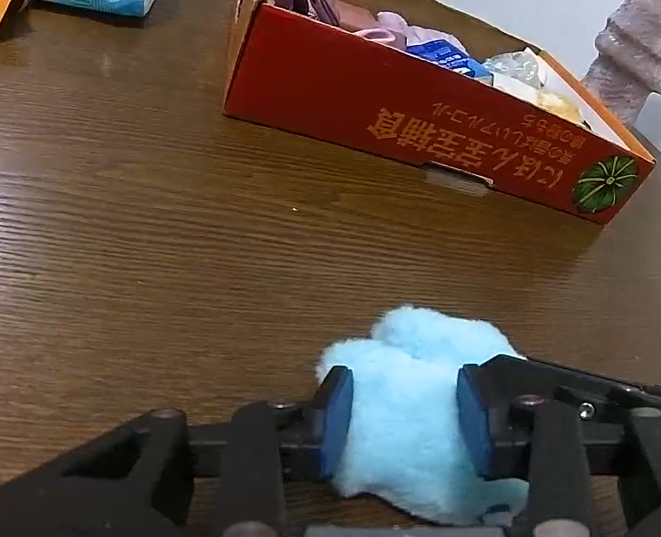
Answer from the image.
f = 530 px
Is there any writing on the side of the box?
Yes, there is writing on its side.
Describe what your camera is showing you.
My black gripper has its jaws on either side of a fluffy light blue object, with an open red box full of assorted items farther back.
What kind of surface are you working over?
I'm working over a dark brown surface with a wood grain.
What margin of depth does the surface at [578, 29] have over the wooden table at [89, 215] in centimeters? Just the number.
80.1
